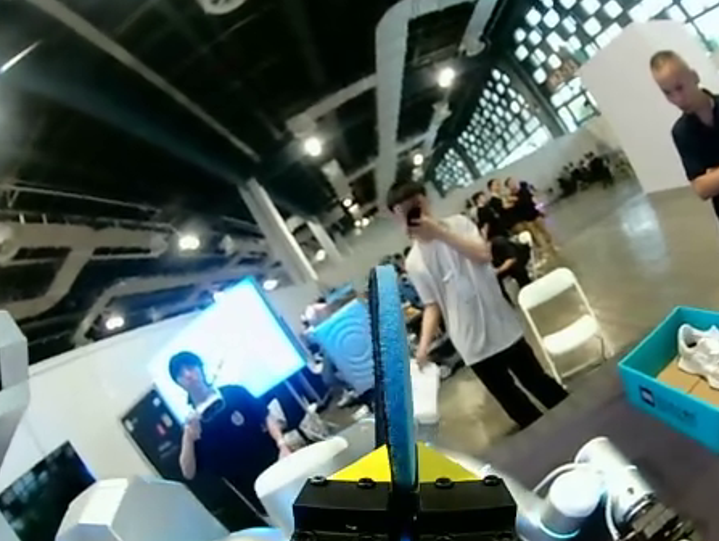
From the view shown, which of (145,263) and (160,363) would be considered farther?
(145,263)

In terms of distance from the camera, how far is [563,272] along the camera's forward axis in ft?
6.566

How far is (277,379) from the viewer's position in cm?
199.3

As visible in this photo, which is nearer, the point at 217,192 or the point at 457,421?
the point at 457,421

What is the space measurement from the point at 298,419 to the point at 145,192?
377.6cm

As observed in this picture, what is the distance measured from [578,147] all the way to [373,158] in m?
4.485

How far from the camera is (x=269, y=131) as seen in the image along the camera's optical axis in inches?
199.41

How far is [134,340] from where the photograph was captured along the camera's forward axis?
10.543ft

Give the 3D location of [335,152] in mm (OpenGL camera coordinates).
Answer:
(-530, 2384, -6538)

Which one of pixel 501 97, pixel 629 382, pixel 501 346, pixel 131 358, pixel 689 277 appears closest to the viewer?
pixel 629 382

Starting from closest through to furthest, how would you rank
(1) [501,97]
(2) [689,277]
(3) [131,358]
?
(2) [689,277], (3) [131,358], (1) [501,97]

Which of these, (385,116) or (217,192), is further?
(385,116)

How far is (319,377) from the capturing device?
4743mm

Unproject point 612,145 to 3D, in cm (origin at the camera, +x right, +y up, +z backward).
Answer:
(488.0, 277.0, -510.4)

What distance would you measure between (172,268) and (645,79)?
8.598m

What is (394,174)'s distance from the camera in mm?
7263

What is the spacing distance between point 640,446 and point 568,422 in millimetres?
281

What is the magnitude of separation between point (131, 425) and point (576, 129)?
28.034 ft

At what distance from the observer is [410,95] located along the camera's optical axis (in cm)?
604.0

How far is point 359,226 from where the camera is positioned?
7.169 meters

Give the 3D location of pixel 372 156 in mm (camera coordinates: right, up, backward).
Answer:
(227, 2515, -7211)

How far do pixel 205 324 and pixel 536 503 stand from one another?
2034 mm

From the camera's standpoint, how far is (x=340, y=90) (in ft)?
16.791
